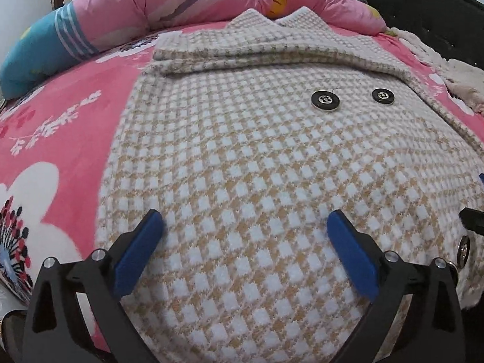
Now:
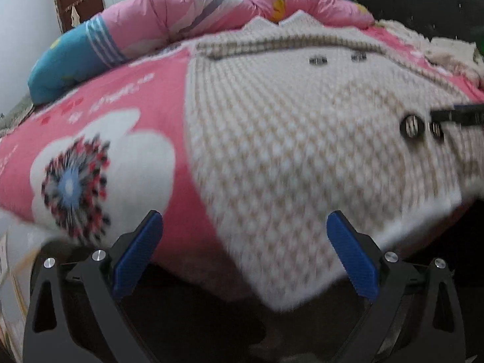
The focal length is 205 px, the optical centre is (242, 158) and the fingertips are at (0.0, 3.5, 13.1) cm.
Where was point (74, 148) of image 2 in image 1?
[4, 216]
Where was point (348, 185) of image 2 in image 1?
out of view
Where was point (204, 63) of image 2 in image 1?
[154, 86]
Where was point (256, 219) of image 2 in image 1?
out of view
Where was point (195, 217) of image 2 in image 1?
out of view
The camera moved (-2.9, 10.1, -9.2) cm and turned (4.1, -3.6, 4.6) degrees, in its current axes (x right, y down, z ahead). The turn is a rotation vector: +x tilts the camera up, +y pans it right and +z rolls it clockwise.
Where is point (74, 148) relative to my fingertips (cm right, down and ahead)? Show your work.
Same point in image 1: (4, 216)
Lens distortion: too large to triangulate
Depth by eye ~ 19.0 cm
Right of the camera ~ -20.8 cm
Down from the camera ~ -1.2 cm
Offset = (right, down, depth) - fingertips = (-20.8, -1.2, 19.0) - (0.0, 3.5, 13.1) = (-20.8, -4.7, 5.9) cm
Is that point where the fingertips would close? no
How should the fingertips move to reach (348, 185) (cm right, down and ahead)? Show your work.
Same point in image 1: out of view, so can't triangulate
Depth by eye ~ 13.8 cm
Right of the camera ~ 7.9 cm
Down from the camera ~ 2.1 cm
Offset = (right, down, depth) - fingertips = (7.9, 2.1, 13.8) - (0.0, 3.5, 13.1) = (7.9, -1.4, 0.7) cm
Is that point where the fingertips would close? no
